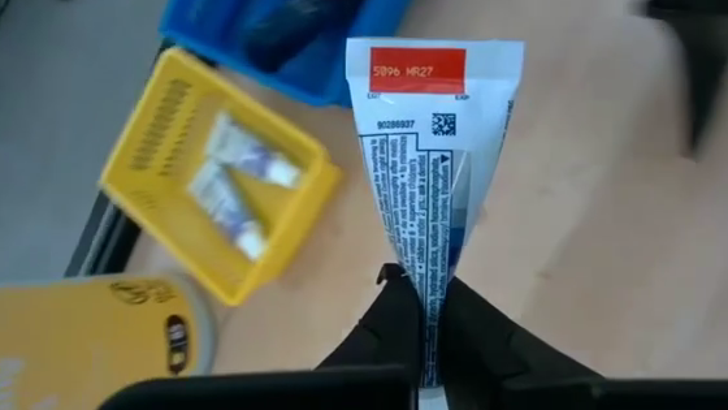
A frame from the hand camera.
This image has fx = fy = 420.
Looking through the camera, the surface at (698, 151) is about 22 centimetres away.
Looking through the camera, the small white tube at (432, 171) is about 8 centimetres away.
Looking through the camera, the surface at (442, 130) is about 8 centimetres away.
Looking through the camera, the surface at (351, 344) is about 7 centimetres away.
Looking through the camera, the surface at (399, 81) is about 8 centimetres away.
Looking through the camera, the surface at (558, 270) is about 24 centimetres away.
